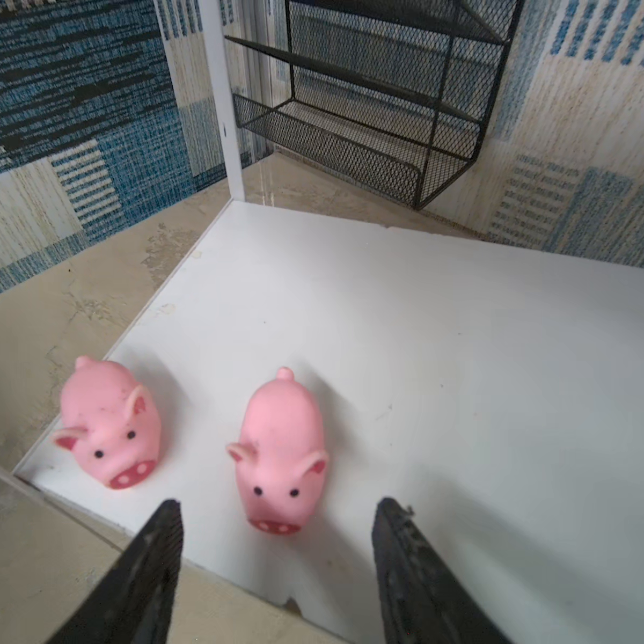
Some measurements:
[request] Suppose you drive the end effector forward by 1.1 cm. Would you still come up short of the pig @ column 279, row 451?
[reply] Yep.
